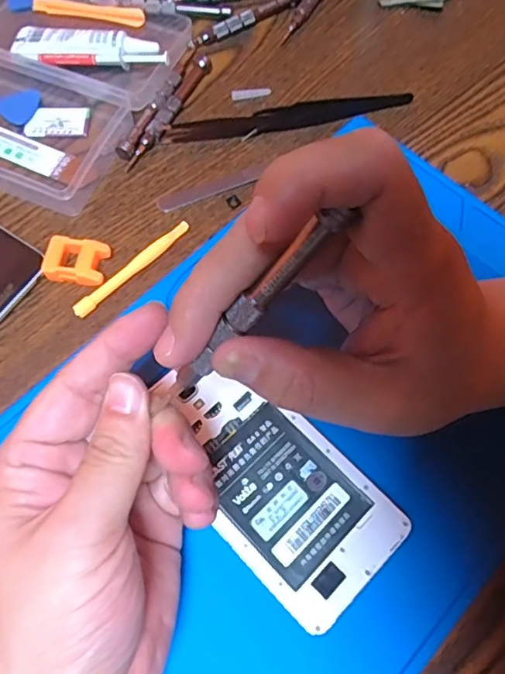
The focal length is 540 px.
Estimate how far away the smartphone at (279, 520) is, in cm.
27.2
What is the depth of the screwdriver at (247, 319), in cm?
16.8
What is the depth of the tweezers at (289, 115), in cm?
36.3
